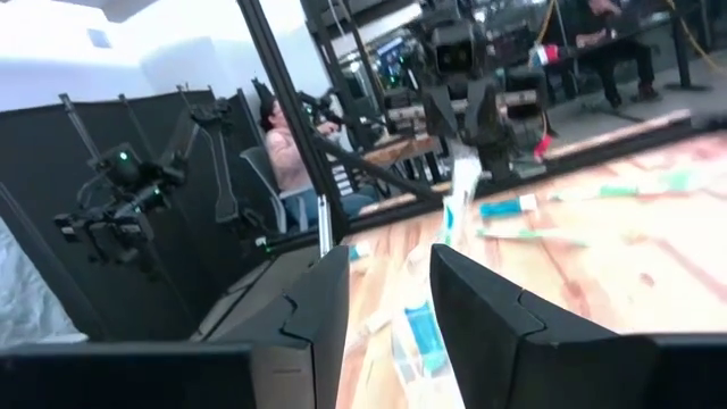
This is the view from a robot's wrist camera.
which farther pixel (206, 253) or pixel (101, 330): pixel (206, 253)
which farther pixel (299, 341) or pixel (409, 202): pixel (409, 202)
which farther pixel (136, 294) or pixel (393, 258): pixel (136, 294)
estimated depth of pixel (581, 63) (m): 4.00
